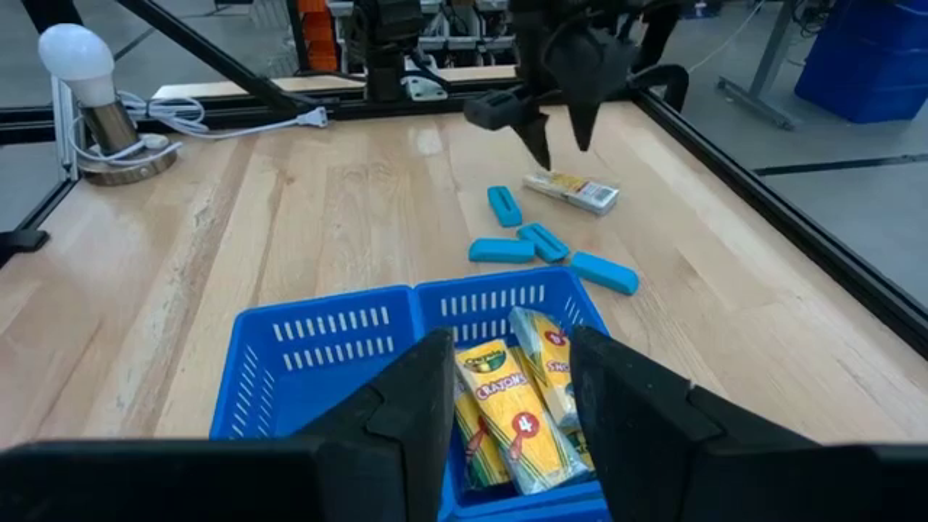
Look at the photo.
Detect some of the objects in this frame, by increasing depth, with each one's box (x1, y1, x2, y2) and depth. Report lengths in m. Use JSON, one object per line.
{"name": "yellow crayon pack", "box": [455, 339, 589, 494], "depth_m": 0.244}
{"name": "yellow crayon pack", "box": [455, 378, 510, 489], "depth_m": 0.256}
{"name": "yellow crayon pack", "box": [509, 307, 580, 432], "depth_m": 0.294}
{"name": "blue plastic basket", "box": [210, 267, 606, 521], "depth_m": 0.326}
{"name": "blue plastic bin", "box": [210, 287, 423, 438], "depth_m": 0.327}
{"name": "blue plastic bin", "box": [416, 267, 608, 518], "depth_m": 0.332}
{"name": "blue eraser", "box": [570, 252, 639, 296], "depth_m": 0.393}
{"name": "blue eraser", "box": [468, 238, 535, 262], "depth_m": 0.420}
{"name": "blue eraser", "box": [516, 223, 570, 262], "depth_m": 0.422}
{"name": "lamp with white bulb", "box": [39, 23, 177, 184], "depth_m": 0.467}
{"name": "blue eraser", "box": [487, 186, 522, 228], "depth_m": 0.485}
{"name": "white cable", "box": [68, 91, 328, 167], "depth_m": 0.600}
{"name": "blue plastic bin", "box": [795, 32, 928, 123], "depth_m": 2.639}

